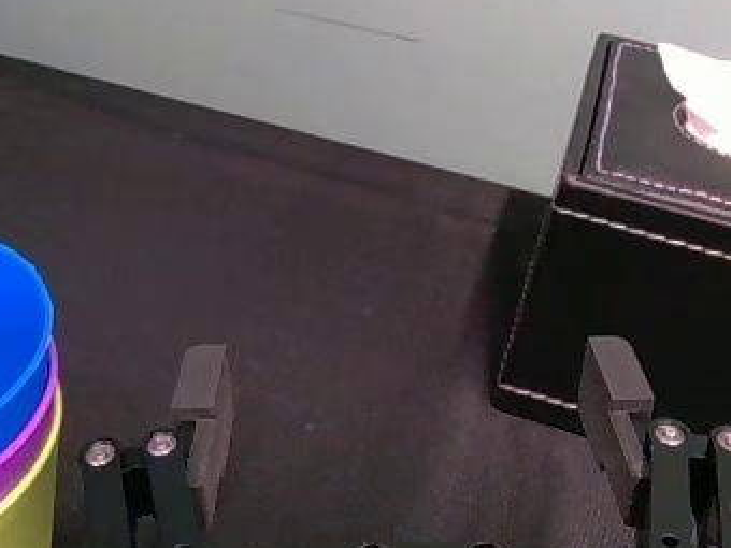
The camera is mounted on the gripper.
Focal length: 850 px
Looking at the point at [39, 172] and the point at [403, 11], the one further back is the point at [403, 11].
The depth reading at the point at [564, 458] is 11 inches.
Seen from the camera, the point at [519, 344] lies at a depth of 11 inches.
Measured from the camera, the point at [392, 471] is 11 inches away.
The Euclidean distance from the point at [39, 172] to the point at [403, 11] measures 14 inches.
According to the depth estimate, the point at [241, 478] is 10 inches from the camera.
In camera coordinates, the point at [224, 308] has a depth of 13 inches.
